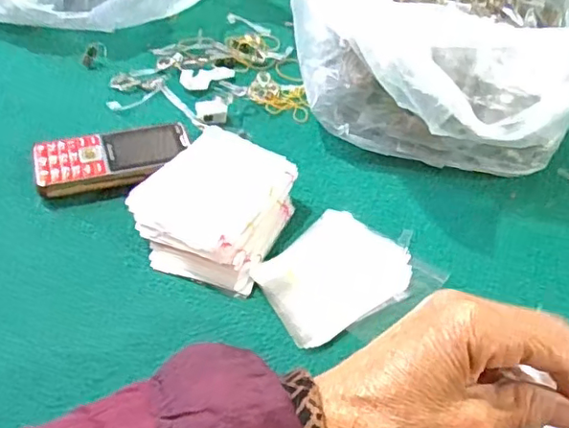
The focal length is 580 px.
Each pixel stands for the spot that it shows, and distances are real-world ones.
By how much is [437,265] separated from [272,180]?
13.8 centimetres

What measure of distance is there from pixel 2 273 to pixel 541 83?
1.426ft

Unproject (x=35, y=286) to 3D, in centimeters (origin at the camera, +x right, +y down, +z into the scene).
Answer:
(-17.2, 5.0, 39.9)

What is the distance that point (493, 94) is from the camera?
1.502 ft

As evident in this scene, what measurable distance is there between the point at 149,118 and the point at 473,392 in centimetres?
39.0

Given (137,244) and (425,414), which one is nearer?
(425,414)

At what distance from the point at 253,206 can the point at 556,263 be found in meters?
0.233

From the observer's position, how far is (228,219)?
41.6 centimetres

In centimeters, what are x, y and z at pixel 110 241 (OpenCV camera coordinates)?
(-13.0, 2.0, 43.2)

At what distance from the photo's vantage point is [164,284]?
1.336ft

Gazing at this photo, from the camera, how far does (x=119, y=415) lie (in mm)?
259

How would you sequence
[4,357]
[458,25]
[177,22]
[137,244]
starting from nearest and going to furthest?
1. [4,357]
2. [137,244]
3. [458,25]
4. [177,22]

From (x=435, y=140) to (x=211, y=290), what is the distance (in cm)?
23.2

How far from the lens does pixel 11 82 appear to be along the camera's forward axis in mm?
564

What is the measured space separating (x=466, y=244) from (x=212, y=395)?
0.270m

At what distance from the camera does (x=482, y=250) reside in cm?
44.4

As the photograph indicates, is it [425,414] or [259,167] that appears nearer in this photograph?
[425,414]

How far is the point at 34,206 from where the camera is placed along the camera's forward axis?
45.4 cm

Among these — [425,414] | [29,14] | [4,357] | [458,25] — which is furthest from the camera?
[29,14]

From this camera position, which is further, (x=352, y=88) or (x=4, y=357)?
(x=352, y=88)

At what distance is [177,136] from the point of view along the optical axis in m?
0.496

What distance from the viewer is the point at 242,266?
1.321ft

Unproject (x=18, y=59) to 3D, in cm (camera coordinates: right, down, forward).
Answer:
(-27.3, -15.9, 59.3)
